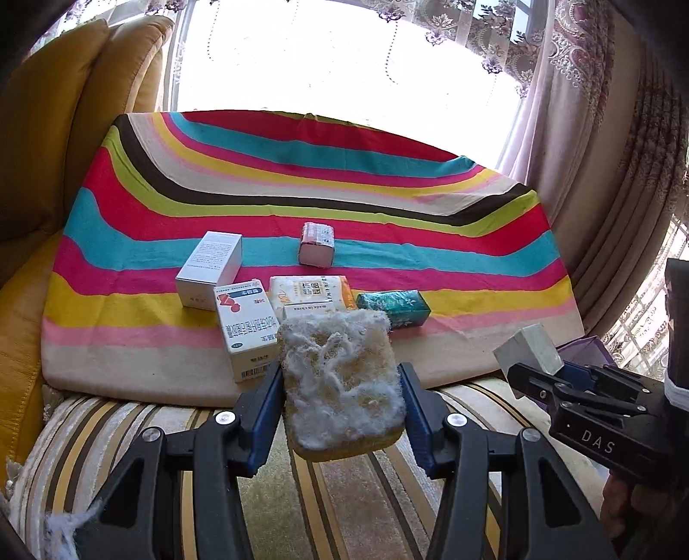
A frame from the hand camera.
**Question:** Tell me how far into the scene the point at 207,388 sits, measured from the camera. Answer in cm. Round it. Digits only.
**Answer:** 17

**Question:** So how far is the point at 207,388 from the point at 357,523? Answer in cm. Round it. Digits only.
**Answer:** 14

**Question:** Is it the case that the point at 250,140 lies farther from the camera than the point at 357,523?
**Answer:** yes

**Question:** For this image, determine the depth of the point at 252,139. Answer in cm. Round it. Digits only.
**Answer:** 51

